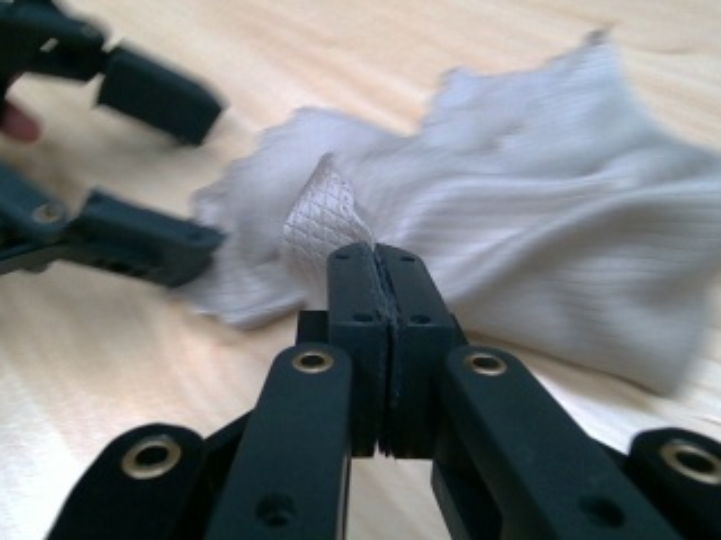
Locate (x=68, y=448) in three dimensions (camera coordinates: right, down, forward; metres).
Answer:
(-0.077, 0.047, 0.124)

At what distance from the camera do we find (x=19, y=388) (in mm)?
132

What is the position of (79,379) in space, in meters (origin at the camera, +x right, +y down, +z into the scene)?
(-0.080, 0.031, 0.134)

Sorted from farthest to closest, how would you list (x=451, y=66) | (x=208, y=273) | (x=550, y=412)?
(x=451, y=66) → (x=208, y=273) → (x=550, y=412)

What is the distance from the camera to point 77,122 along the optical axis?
0.193m

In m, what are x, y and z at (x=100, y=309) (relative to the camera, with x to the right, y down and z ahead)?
(-0.081, 0.012, 0.146)

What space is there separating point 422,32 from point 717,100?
12.1 centimetres

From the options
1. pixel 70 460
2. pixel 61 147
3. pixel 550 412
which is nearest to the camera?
pixel 550 412

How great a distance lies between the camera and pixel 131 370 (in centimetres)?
13.6

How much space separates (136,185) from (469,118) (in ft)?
0.415

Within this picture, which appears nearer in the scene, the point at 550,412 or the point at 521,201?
the point at 550,412

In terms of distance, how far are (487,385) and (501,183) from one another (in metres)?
0.075

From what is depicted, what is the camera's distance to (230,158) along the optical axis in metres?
0.182

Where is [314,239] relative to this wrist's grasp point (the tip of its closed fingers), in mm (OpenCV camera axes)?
(-15, -17, 23)

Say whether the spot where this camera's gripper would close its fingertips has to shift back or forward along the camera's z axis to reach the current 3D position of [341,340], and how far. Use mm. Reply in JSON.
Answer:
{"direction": "back", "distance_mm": 34}

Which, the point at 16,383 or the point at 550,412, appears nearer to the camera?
the point at 550,412

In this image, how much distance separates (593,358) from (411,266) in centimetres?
6.7

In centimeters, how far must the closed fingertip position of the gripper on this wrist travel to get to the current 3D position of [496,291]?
3.2

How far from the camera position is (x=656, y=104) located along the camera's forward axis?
197mm

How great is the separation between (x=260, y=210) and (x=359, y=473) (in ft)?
0.277

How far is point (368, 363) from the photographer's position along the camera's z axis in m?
0.079

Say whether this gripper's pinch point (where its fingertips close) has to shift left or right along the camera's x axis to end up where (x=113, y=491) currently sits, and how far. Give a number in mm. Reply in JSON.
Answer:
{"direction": "left", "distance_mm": 28}

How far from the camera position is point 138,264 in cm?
12.7

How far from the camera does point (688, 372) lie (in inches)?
5.02

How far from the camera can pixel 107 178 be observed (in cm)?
17.6

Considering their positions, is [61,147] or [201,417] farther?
[61,147]

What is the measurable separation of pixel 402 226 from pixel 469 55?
12.2 cm
